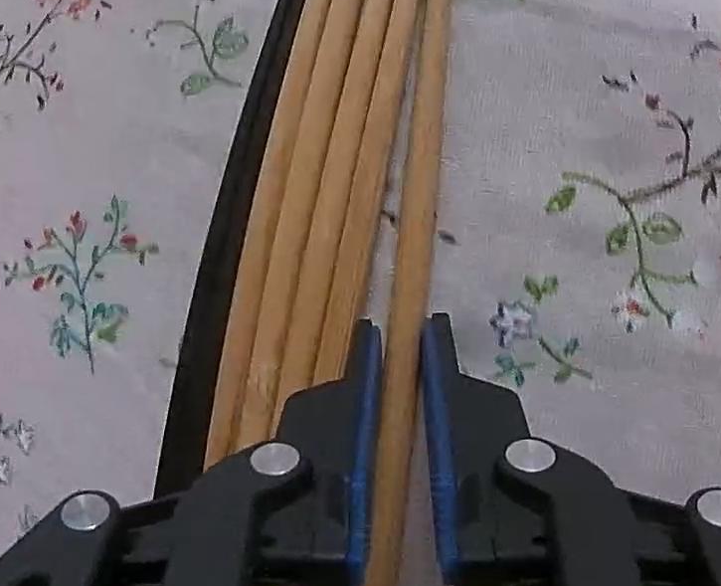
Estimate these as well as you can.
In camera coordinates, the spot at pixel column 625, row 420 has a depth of 11.5 cm.
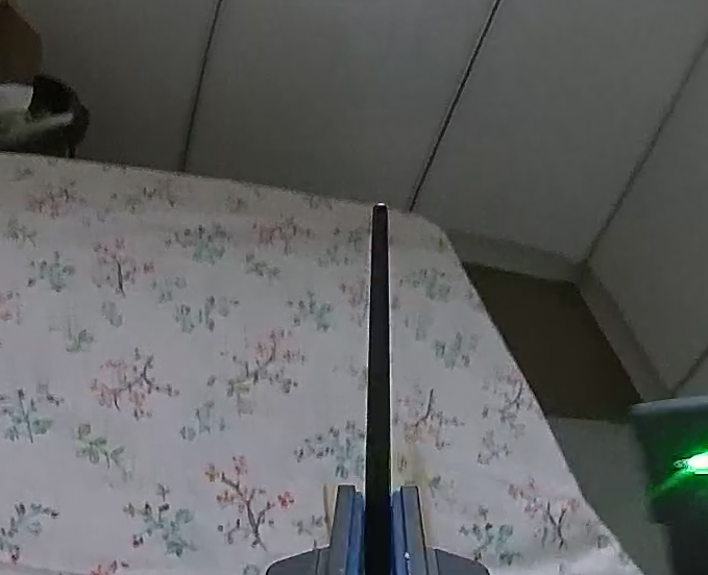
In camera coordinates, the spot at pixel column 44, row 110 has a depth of 67.2 cm.
